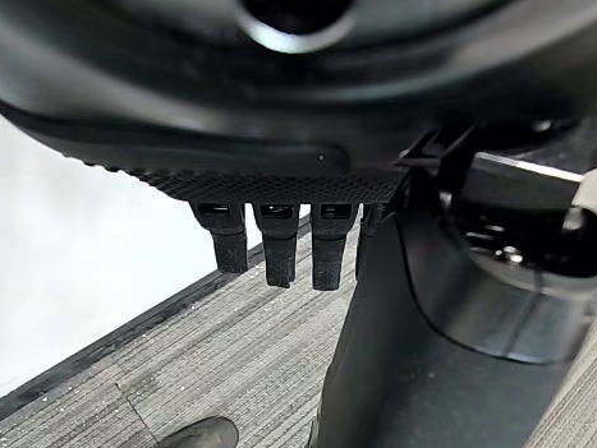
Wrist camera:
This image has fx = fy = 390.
depth of pixel (145, 45) = 0.041 m
camera range to pixel (93, 383) = 0.473 m
distance pixel (93, 383) to pixel (288, 170) = 0.524 m
depth order pixel (51, 440) vs pixel (50, 267) - farther = pixel (51, 440)
